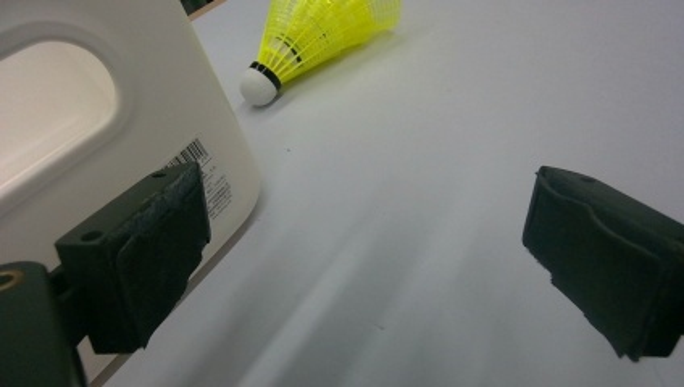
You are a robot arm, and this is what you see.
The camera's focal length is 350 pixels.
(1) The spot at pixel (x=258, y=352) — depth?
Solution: Its depth is about 13.7 cm.
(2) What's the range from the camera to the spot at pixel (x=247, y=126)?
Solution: I'd say 24.7 cm.
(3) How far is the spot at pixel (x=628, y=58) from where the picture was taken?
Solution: It's 20.7 cm away.
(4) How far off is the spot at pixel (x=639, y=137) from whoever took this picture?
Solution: Approximately 16.7 cm.
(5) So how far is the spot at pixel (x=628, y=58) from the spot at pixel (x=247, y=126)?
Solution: Around 24.2 cm, point to point.
